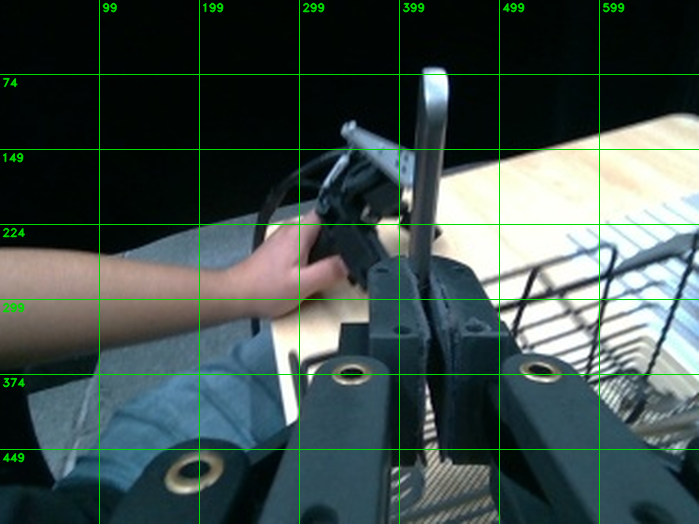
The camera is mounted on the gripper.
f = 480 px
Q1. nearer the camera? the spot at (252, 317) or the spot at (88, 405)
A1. spot at (252, 317)

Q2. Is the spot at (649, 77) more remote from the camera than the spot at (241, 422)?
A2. Yes

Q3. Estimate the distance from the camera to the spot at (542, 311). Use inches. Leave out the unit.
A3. 15

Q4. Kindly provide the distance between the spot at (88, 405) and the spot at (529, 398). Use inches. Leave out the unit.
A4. 60

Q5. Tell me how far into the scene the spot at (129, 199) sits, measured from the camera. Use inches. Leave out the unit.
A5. 51

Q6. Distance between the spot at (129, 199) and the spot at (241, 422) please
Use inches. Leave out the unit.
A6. 40

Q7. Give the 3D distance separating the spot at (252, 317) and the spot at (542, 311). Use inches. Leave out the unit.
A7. 10

